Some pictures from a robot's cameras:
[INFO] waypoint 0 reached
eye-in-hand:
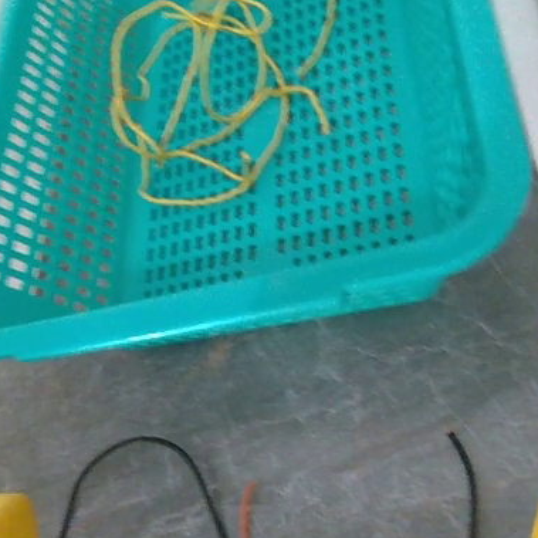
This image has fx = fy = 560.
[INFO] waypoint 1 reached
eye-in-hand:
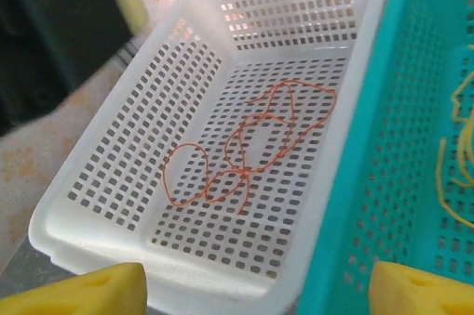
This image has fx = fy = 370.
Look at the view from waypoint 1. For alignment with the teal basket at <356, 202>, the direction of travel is right.
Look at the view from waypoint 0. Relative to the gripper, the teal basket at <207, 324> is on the left.
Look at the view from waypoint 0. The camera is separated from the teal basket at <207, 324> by 19 centimetres.
